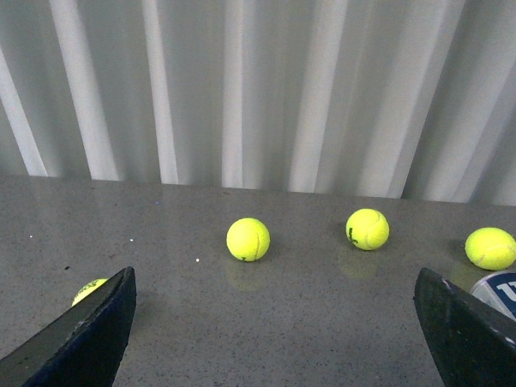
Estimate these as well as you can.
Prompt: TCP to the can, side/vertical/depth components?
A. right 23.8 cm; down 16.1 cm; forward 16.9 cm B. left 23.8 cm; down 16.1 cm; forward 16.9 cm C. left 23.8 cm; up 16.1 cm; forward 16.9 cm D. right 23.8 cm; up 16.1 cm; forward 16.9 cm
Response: A

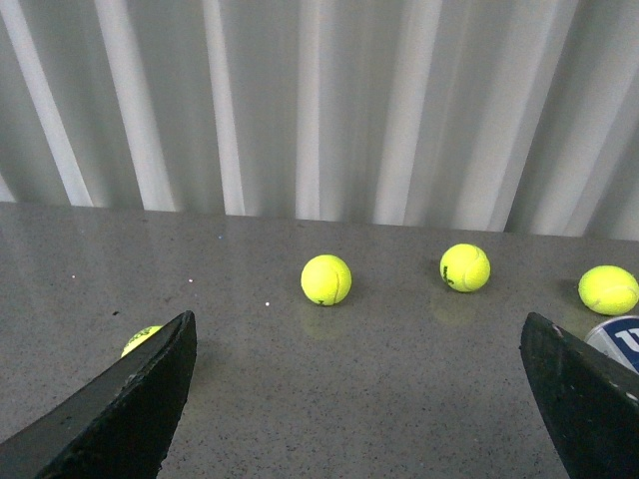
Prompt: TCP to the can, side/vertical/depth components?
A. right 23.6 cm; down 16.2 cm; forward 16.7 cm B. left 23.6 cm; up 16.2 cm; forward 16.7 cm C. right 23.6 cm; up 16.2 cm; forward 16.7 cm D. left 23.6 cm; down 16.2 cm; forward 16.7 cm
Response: A

